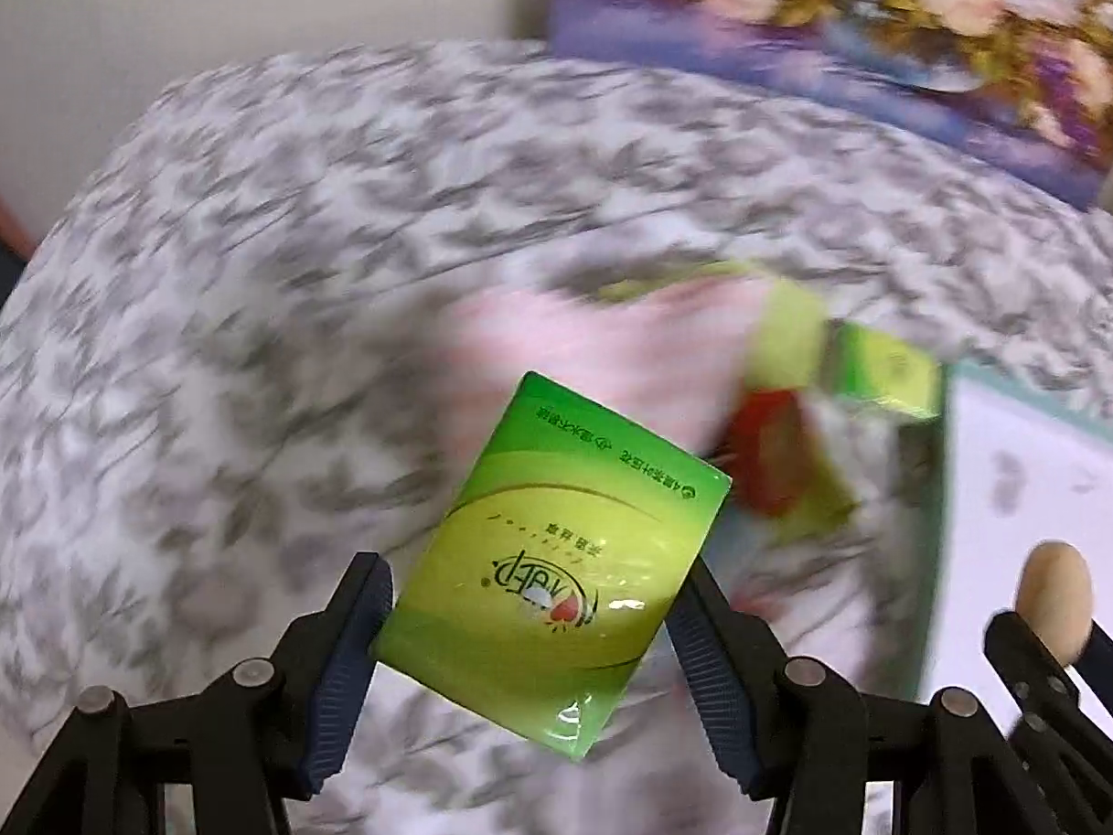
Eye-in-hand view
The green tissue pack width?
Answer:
4.3 cm
